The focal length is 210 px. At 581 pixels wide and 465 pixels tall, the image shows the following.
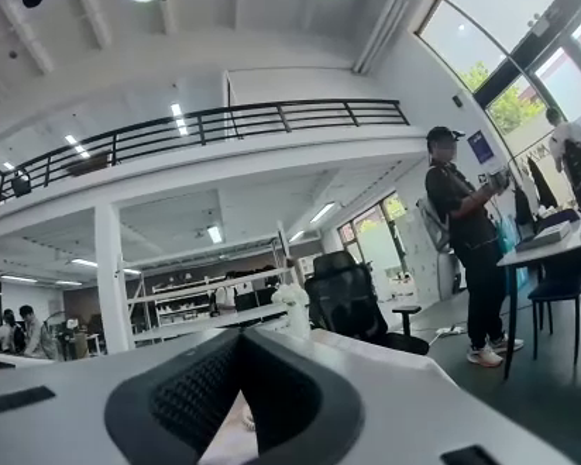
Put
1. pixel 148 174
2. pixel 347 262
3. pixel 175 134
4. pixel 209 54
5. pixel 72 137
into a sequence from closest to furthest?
pixel 347 262 < pixel 148 174 < pixel 175 134 < pixel 209 54 < pixel 72 137

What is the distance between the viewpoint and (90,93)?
7.727 feet

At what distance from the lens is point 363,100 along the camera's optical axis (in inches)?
142.15

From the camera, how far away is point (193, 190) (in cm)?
240.6

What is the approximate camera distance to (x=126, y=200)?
2.037 meters

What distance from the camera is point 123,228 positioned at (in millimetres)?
3040

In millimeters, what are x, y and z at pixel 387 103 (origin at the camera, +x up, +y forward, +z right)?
(2492, 3773, 2006)

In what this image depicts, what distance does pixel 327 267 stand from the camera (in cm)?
165.7

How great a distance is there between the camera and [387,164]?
413.3 cm

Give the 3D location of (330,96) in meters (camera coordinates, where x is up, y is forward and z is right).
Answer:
(2.487, 3.570, 0.829)

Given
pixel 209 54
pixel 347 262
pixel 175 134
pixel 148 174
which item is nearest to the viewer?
pixel 347 262

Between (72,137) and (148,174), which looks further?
(72,137)

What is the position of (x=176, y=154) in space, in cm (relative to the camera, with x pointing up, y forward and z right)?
(94.9, 220.6, -133.5)

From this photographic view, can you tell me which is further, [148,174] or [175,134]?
[175,134]

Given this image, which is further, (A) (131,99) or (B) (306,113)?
(A) (131,99)

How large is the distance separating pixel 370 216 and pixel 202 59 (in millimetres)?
5299

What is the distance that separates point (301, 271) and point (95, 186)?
235.91 inches

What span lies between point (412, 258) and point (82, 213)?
5440 millimetres

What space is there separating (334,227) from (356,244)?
30.08 inches

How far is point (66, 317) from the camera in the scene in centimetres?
385.1

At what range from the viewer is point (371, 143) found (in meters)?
3.085

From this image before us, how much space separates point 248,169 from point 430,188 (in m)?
1.891

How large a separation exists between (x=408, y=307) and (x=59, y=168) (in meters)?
4.462
